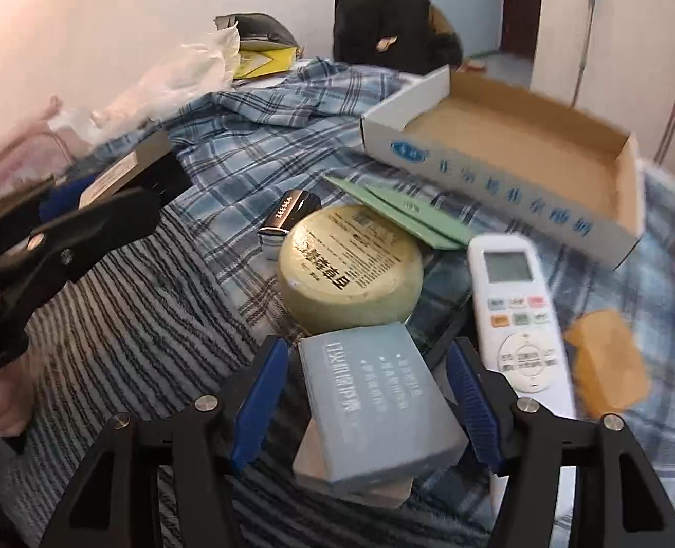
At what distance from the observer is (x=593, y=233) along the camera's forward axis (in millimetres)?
161

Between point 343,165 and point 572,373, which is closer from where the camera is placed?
point 572,373

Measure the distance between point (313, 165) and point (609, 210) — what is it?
0.889ft

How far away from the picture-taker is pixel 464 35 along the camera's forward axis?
2.431 meters

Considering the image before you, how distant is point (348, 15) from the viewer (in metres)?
1.103

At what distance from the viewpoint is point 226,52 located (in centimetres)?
41.0

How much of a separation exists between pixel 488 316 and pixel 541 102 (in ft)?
0.954

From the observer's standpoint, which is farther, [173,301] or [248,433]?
[173,301]

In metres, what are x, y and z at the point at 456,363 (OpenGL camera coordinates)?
(0.040, -0.032, -0.101)

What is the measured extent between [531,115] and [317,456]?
0.377m

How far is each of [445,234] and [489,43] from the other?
13.906ft

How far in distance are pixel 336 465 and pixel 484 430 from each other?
1.72 inches

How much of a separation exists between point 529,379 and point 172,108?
45.1 centimetres

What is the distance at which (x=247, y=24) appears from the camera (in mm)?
492

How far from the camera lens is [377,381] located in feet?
0.346

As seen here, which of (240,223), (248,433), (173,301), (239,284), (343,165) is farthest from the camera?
(343,165)

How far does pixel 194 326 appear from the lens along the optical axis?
0.501 feet

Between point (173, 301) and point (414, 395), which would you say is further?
point (173, 301)

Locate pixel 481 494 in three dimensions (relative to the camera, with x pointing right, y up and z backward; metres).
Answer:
(0.062, -0.101, -0.106)

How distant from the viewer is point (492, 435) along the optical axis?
0.216 feet

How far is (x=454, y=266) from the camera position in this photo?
0.188 meters

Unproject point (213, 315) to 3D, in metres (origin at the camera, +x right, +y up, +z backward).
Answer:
(-0.073, -0.025, -0.174)

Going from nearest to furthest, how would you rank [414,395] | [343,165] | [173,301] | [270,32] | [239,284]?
[414,395] → [173,301] → [239,284] → [343,165] → [270,32]
